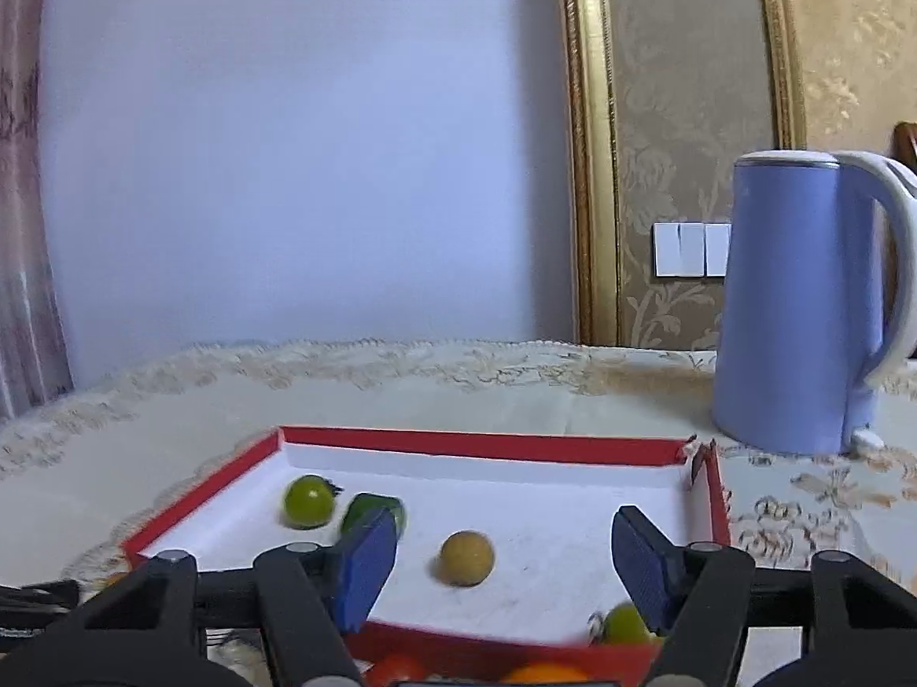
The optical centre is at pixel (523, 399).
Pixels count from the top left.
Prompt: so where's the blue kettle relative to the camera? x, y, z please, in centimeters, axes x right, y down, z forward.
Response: (21.9, -5.5, 39.1)

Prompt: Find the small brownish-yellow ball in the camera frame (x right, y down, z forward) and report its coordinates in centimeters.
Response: (-2.0, 9.3, 29.3)

